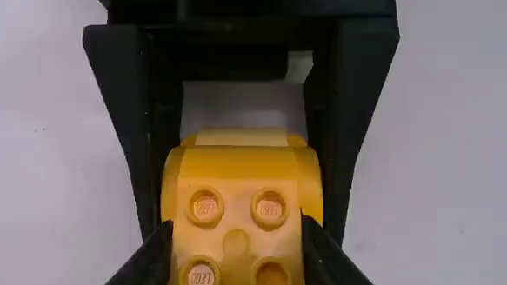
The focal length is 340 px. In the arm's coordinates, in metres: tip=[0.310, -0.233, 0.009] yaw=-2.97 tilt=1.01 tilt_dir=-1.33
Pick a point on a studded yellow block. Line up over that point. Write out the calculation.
Studded yellow block: at (237, 236)
Spot straight below the gripper: (237, 236)
Error right in the image ~ 0.001 m
Error up in the image ~ -0.002 m
Image right, in the arm's axes = (cos(yaw), sin(yaw)) = (cos(-2.97), sin(-2.97)) = (-0.985, -0.171)
Image up, in the arm's axes = (-sin(yaw), cos(yaw)) = (0.171, -0.985)
Move = error right * image right + error up * image up = 0.001 * (-0.985, -0.171) + (-0.002) * (0.171, -0.985) = (-0.001, 0.002) m
New position = tip + move = (0.310, -0.233) + (-0.001, 0.002) = (0.309, -0.231) m
Length of the move = sqrt((-0.001)**2 + 0.002**2) = 0.002 m
Lined up before the move (within 0.02 m)? 0.002 < 0.02, so yes
